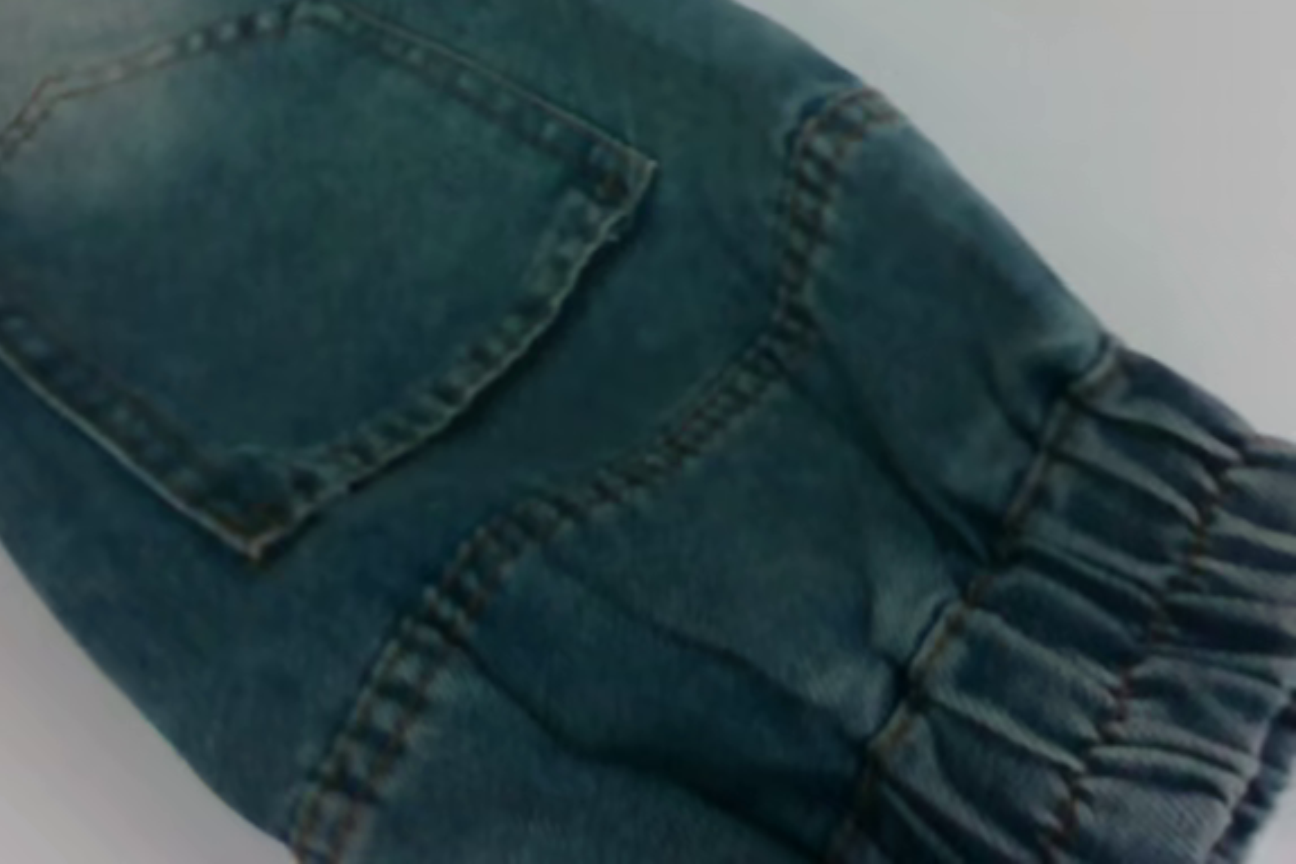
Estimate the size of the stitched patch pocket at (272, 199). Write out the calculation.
True size ≈ 11.3 cm
Edges: (61, 411), (430, 43)
Apparent size = √((430 - 61)² + (411 - 43)²) = 521 px
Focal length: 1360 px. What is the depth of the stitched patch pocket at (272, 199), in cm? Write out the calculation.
Depth = focal length × true size / apparent size = 1360 × 11.3 / 521 = 29.5 cm
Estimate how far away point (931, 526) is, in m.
0.243
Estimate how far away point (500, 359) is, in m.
0.271
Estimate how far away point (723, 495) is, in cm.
25.0
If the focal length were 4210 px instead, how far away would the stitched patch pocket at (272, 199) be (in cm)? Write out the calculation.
Depth = focal length × true size / apparent size = 4210 × 11.3 / 521 = 91.3 cm
